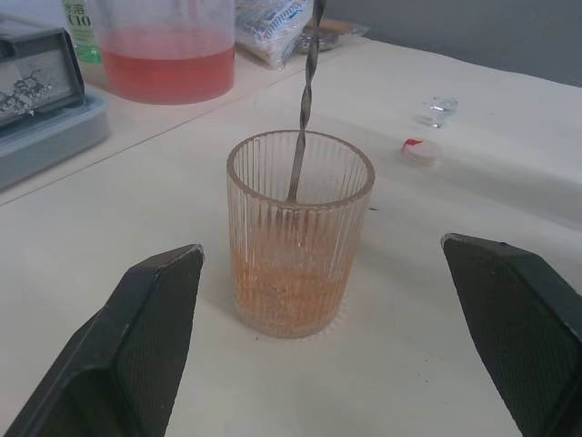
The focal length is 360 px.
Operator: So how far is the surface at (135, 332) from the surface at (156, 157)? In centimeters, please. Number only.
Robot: 31.8
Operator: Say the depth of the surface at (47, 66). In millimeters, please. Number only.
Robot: 300
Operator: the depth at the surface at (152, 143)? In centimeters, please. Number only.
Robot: 37.0
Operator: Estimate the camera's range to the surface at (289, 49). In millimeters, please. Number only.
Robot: 528
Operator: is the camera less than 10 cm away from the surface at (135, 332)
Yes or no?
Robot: Yes.
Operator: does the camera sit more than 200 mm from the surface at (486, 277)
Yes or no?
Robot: No.
